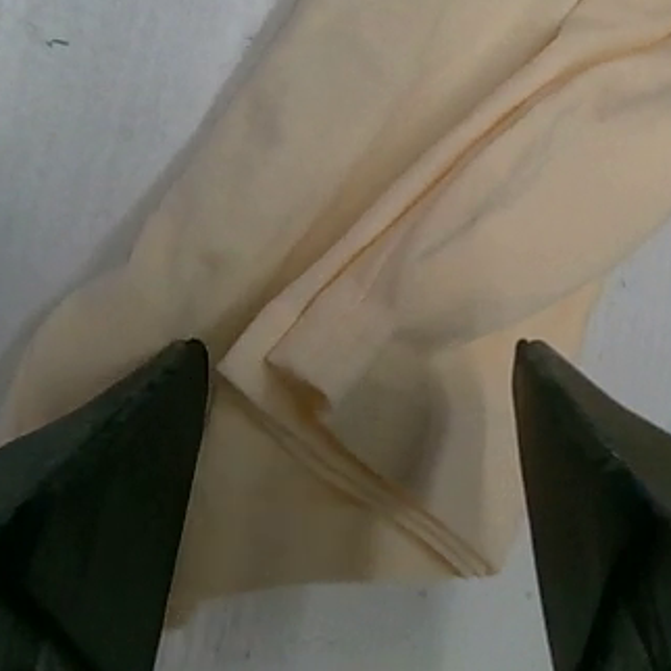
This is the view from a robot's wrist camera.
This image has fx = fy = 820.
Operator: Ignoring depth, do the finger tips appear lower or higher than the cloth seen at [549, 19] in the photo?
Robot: lower
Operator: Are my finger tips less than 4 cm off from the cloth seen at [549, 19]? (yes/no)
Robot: no
